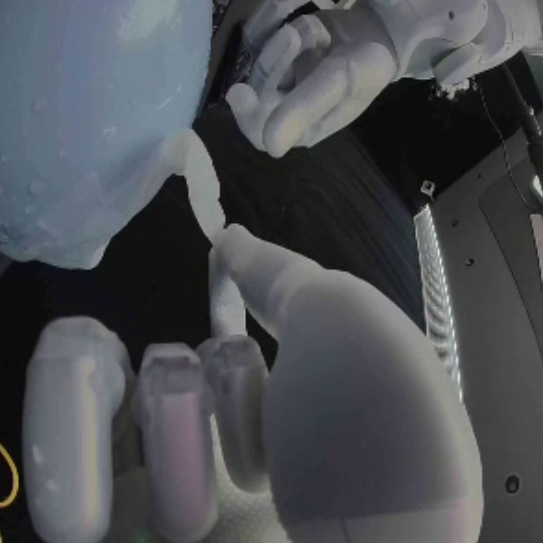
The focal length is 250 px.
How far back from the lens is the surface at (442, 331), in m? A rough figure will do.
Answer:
Roughly 1.60 meters
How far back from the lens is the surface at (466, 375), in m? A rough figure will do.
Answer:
Roughly 1.26 meters
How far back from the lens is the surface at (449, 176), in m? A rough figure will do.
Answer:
Roughly 2.39 meters
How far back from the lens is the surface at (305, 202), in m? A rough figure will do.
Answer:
Roughly 1.26 meters
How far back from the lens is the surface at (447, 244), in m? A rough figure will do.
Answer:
Roughly 2.07 meters
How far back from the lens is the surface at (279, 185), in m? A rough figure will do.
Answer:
Roughly 1.17 meters
